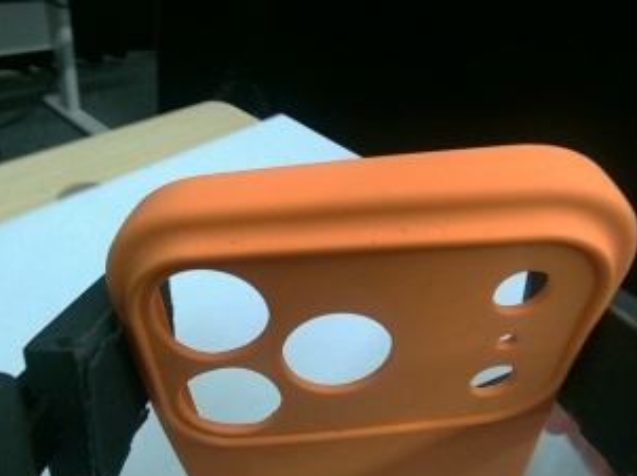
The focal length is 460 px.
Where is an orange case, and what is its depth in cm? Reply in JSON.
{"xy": [389, 236], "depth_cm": 5.8}
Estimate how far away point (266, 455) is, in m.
0.086
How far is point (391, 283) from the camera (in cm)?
6.3
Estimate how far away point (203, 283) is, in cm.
32.0
